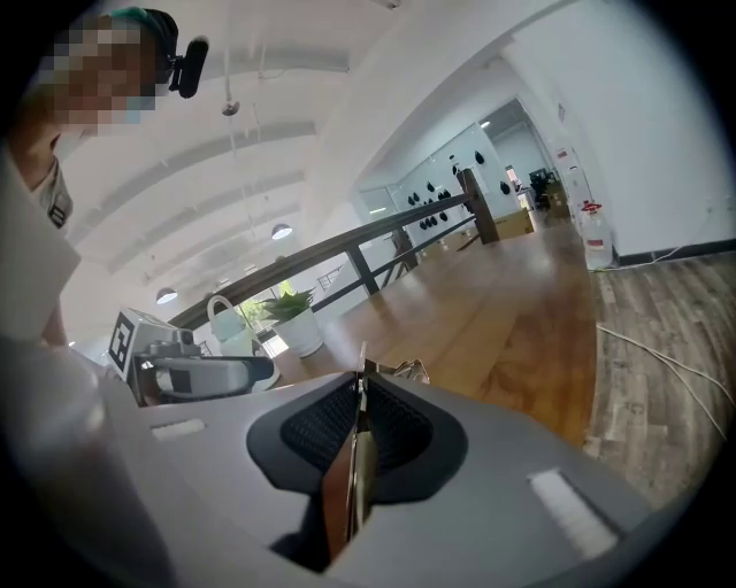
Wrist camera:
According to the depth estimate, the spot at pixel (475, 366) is 0.15m from the camera.
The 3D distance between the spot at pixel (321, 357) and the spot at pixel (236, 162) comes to 4.05m.
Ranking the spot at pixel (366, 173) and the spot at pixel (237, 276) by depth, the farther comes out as the spot at pixel (237, 276).
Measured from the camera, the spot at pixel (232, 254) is 4.86m away.
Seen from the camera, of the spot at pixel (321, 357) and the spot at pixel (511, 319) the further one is the spot at pixel (321, 357).
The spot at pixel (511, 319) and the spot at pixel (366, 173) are 3.21m apart.
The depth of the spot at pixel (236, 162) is 2.42m.
